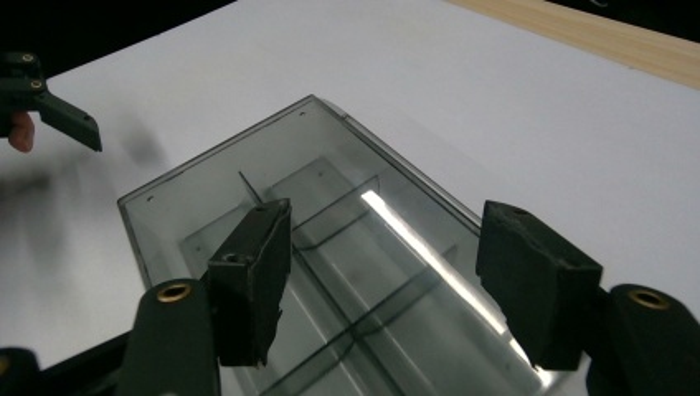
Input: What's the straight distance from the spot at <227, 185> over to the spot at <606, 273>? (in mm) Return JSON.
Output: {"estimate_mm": 209}
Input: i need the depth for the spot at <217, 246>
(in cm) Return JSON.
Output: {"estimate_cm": 21.7}
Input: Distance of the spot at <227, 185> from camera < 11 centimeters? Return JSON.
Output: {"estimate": false}
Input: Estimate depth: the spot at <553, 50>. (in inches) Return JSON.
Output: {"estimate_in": 11.5}
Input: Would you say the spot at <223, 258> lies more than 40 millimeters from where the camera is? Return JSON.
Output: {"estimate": true}
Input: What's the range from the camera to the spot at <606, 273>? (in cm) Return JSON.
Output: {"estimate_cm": 17.2}
